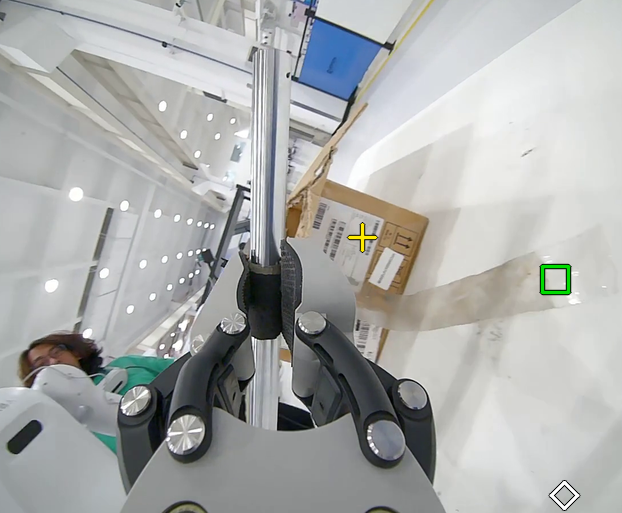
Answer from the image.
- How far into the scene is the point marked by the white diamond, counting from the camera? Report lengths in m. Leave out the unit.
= 0.140
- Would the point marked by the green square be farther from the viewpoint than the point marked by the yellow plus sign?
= no
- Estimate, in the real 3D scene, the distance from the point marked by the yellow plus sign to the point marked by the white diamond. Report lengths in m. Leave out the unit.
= 0.270
